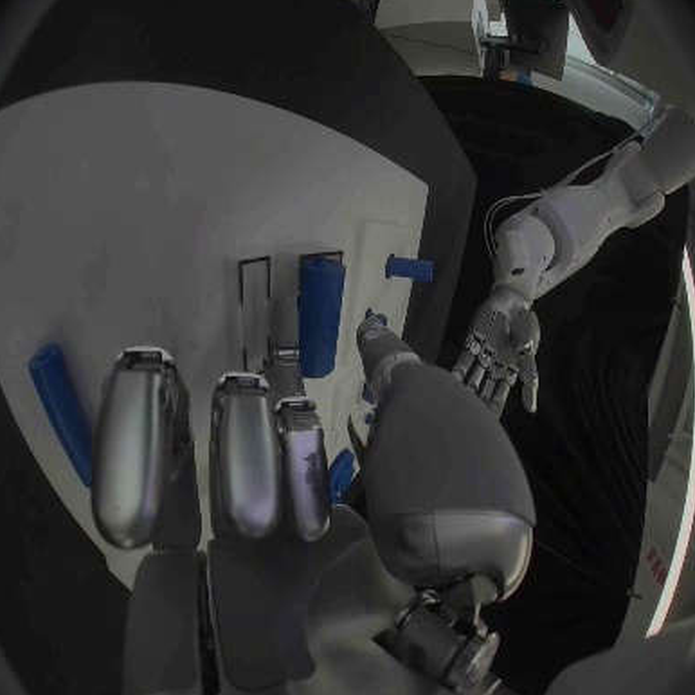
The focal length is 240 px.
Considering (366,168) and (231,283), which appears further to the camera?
(366,168)

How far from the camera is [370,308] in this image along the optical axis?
24.2cm

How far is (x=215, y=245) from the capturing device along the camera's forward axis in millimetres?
104

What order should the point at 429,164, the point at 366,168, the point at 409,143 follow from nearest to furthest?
the point at 366,168, the point at 409,143, the point at 429,164

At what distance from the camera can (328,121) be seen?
13.8 centimetres

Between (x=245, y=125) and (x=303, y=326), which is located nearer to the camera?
(x=245, y=125)

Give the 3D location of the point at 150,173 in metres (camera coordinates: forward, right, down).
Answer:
(0.068, -0.078, -0.058)

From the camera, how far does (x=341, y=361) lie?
0.235 m

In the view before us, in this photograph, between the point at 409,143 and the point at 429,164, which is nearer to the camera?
the point at 409,143

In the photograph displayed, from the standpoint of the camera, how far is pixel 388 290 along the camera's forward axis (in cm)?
26.6

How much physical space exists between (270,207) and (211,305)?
54mm

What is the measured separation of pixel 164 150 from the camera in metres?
0.070

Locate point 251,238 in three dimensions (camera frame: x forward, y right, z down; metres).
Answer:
(0.119, -0.051, -0.048)

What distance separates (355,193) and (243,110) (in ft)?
0.342

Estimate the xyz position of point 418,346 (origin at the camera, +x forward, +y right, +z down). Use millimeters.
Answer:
(486, 146, -3)

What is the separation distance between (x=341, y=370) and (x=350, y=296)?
61mm

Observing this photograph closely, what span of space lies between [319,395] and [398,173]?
0.196 metres

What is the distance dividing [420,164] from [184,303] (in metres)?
0.290

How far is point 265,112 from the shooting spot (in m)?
0.102

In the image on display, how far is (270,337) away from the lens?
13.6 cm

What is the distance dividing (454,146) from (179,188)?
0.444 metres

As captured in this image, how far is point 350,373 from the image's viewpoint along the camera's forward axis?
256 mm

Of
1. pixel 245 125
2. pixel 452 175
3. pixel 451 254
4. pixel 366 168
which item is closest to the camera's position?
pixel 245 125
